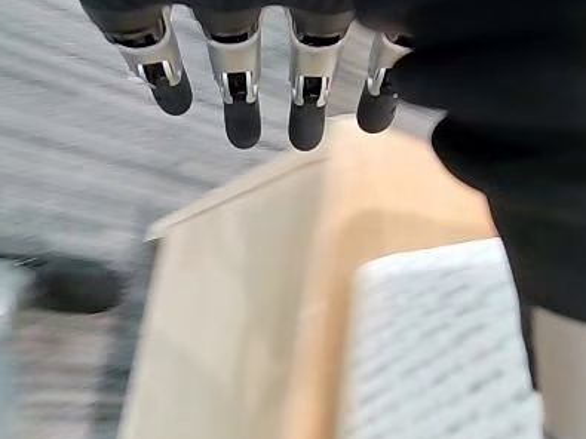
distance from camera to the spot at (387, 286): 8.1 inches
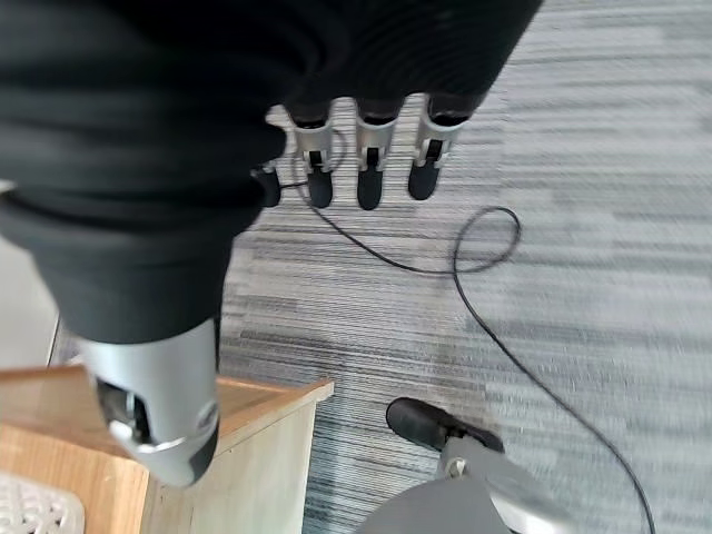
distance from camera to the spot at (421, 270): 25.6 inches
